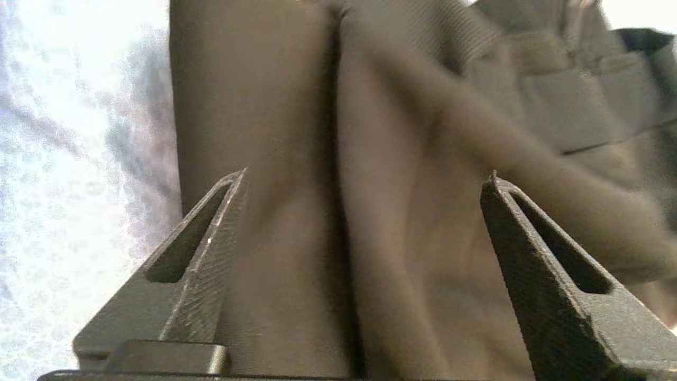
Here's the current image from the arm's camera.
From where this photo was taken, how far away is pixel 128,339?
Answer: Around 6.0 centimeters.
